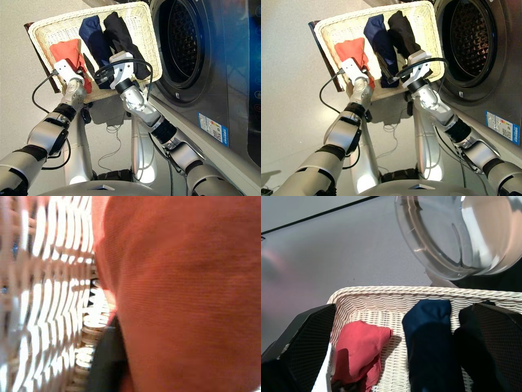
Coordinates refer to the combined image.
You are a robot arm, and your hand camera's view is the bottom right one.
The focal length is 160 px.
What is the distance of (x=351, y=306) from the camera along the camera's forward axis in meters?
0.366

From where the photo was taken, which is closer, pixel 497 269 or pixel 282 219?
pixel 497 269

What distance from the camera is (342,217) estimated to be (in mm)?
1758

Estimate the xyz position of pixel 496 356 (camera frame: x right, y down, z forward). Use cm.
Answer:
(5.6, 3.3, 8.3)

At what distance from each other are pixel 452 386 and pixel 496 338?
0.186 m

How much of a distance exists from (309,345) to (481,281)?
400mm

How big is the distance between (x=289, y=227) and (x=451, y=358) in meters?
2.533

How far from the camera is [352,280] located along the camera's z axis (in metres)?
1.039

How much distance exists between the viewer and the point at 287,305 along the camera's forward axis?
1.111 m

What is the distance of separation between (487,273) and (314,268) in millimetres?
1271

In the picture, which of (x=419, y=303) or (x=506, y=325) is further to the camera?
(x=419, y=303)

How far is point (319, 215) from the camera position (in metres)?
2.025

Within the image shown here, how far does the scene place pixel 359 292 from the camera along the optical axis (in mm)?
345

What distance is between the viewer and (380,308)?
36.5 cm

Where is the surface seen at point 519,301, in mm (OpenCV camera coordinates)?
(226, 13, 275)

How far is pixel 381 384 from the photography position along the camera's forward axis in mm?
282

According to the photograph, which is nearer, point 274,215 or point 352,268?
point 352,268
